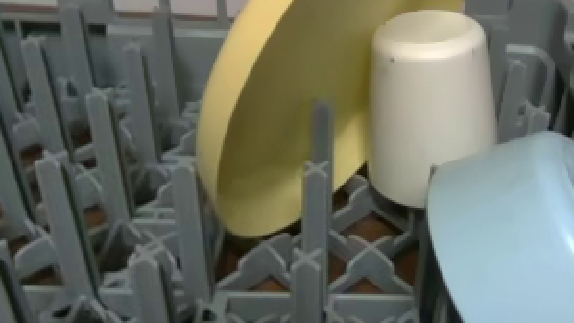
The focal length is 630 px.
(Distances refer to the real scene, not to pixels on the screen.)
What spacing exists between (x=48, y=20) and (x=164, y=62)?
8.9cm

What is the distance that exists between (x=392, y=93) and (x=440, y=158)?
1.60 inches

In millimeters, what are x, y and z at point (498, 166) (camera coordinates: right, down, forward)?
(78, 2, 222)

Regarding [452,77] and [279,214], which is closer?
[452,77]

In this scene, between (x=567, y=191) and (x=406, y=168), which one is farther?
(x=406, y=168)

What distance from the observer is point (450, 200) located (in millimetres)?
224

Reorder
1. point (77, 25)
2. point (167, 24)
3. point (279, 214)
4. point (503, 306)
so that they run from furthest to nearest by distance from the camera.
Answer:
1. point (167, 24)
2. point (77, 25)
3. point (279, 214)
4. point (503, 306)

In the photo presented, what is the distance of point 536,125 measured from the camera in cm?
41.0

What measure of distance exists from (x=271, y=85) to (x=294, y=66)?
20mm

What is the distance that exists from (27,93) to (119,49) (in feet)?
0.245

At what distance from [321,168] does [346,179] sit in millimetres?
101

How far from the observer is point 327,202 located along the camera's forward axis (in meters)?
0.265

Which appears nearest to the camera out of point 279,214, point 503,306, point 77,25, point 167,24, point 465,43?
point 503,306

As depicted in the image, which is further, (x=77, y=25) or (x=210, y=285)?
(x=77, y=25)

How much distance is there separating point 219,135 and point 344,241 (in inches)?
5.07

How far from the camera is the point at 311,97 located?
31.1 centimetres

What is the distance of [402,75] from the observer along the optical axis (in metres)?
0.293

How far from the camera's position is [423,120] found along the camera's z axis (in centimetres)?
29.8

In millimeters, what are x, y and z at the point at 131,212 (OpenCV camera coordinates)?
(-82, 27, 360)

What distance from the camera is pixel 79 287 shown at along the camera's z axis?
0.310 metres

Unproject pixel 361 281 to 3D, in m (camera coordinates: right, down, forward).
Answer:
(0.040, 0.062, 0.323)

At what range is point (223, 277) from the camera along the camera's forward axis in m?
0.322

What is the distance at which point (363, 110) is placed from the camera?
35.3cm
